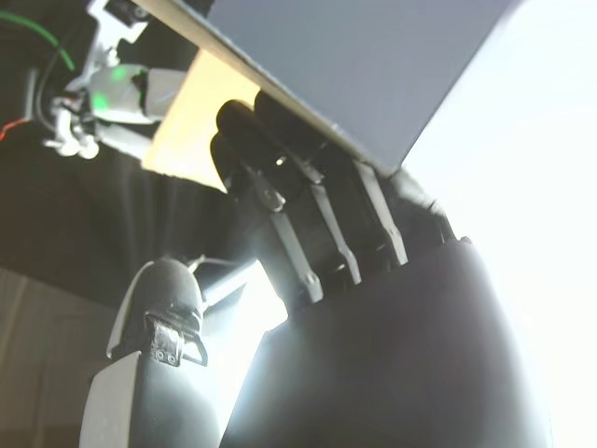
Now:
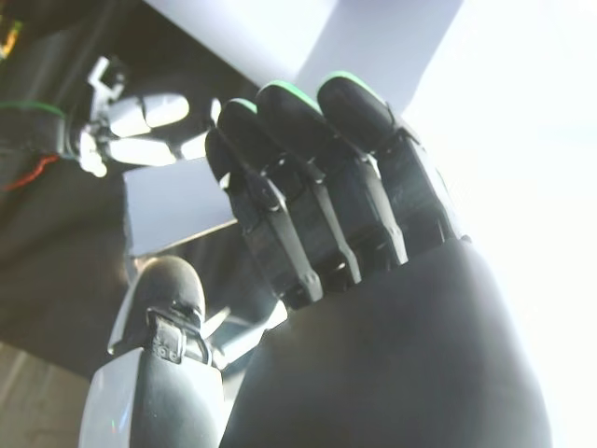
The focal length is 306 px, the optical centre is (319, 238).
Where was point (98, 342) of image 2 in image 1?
[83, 259]
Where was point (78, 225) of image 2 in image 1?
[29, 134]
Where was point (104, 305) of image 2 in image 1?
[81, 224]
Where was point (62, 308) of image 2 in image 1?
[35, 227]
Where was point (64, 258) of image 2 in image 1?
[23, 173]
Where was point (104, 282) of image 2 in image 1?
[74, 199]
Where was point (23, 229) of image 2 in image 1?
out of view
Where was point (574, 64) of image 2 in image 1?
out of view
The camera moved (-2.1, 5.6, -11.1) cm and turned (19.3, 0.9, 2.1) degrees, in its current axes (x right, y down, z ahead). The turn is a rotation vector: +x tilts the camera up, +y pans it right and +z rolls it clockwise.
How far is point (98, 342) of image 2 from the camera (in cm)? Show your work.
In image 1: (83, 259)
Lens distortion: small
With the camera's turn undone = (83, 259) rotated by (-19.3, -0.9, -2.1) degrees = (56, 380)
Parallax in x = 56 - 98 = -42 px
Pixels from centre = 56 - 319 = -263 px
Depth = (focal length * move right - pixels from centre * move ahead) / parallax = (306 * (-2.1) - (-263) * (-11.1)) / (-42) = (-642.6 - 2919.3) / (-42) = -3561.9 / (-42) = 84.8 cm
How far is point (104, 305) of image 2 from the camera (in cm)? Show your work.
In image 1: (81, 224)
Lens distortion: small
With the camera's turn undone = (81, 224) rotated by (-19.3, -0.9, -2.1) degrees = (63, 340)
Parallax in x = 63 - 104 = -41 px
Pixels from centre = 63 - 319 = -256 px
Depth = (focal length * move right - pixels from centre * move ahead) / parallax = (306 * (-2.1) - (-256) * (-11.1)) / (-41) = (-642.6 - 2841.6) / (-41) = -3484.2 / (-41) = 85.0 cm
